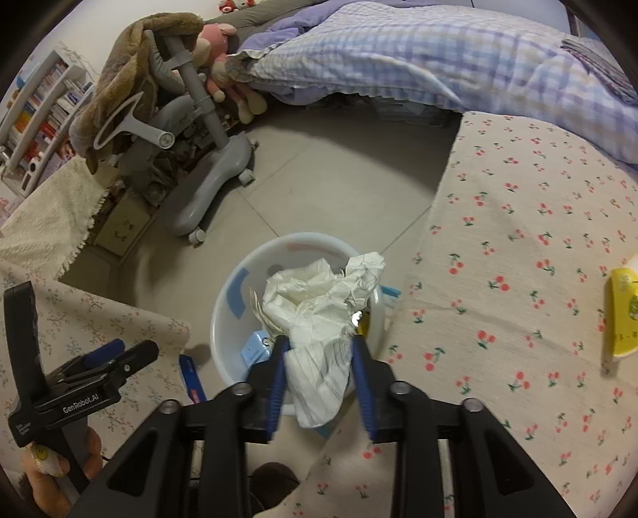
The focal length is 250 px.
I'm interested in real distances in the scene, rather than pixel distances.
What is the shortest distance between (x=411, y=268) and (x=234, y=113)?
153.1 cm

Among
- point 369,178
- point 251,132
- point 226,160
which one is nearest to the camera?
point 369,178

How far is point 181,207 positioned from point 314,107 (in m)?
0.797

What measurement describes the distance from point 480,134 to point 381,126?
0.693m

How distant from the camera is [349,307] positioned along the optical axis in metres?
0.120

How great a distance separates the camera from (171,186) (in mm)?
1255

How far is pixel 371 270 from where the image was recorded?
0.136 meters

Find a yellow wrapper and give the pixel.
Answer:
(622,315)

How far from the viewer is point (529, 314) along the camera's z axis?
0.131m

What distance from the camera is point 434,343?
16.2cm

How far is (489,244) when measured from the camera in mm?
170

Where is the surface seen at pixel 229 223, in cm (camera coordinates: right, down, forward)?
(-34.6, -21.7, 86.8)

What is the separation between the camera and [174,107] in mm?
593

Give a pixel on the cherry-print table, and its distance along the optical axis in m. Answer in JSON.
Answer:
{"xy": [518, 279], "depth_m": 0.144}

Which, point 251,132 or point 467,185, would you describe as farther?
point 251,132

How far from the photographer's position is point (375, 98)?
70.3 centimetres

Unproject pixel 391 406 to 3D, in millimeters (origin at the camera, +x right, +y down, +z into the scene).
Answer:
(23, 41, 70)

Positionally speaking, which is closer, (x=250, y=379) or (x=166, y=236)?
(x=250, y=379)

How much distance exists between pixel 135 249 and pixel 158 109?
95.7 centimetres
